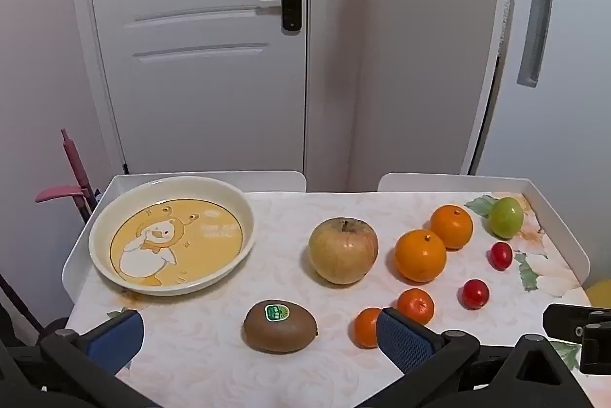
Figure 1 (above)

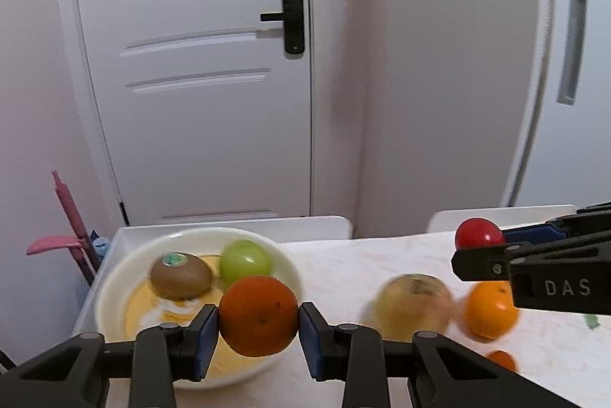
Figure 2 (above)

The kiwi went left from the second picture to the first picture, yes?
No.
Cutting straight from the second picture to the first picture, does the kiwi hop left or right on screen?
Right.
